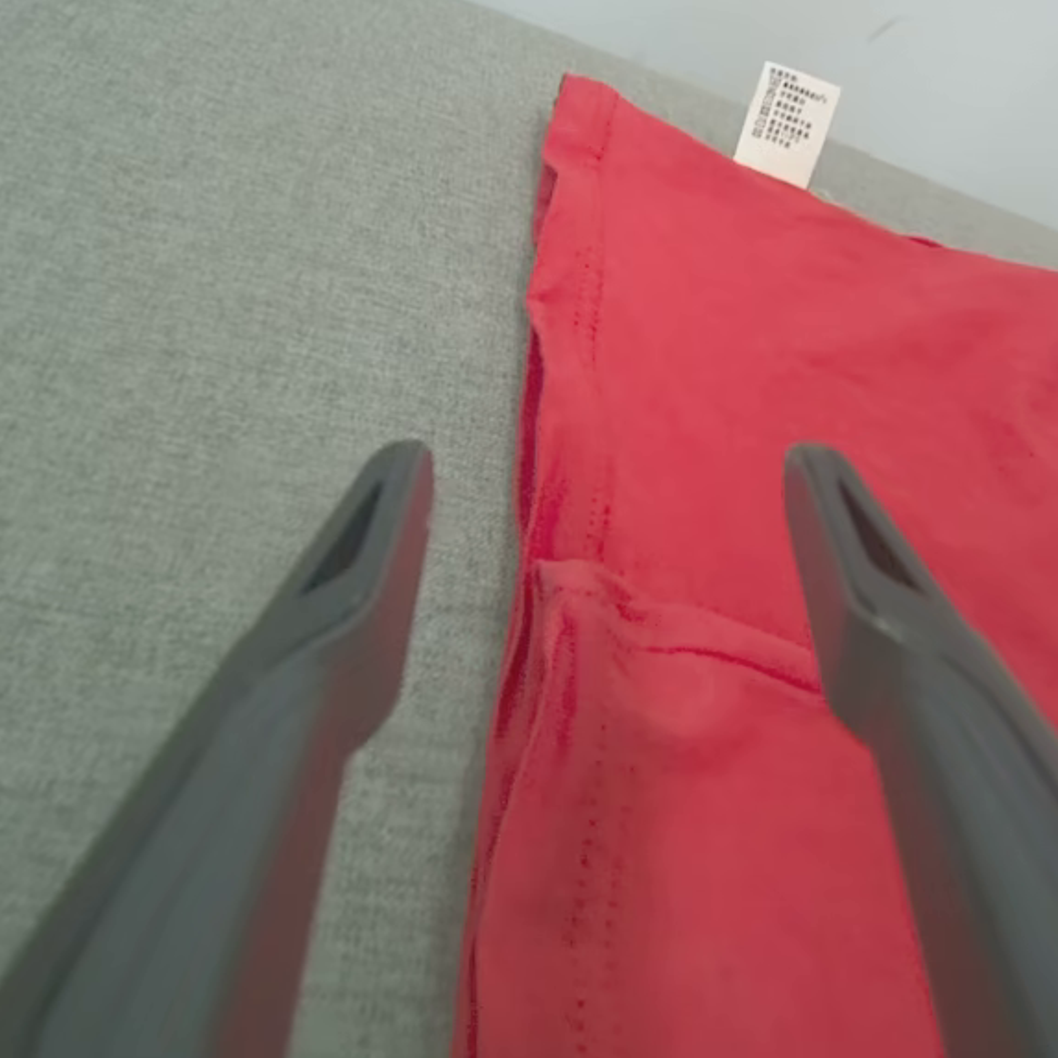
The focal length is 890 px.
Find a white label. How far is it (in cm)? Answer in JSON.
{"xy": [791, 108], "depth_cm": 26.8}
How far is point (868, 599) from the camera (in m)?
0.084
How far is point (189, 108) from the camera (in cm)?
20.4
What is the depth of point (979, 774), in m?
0.069
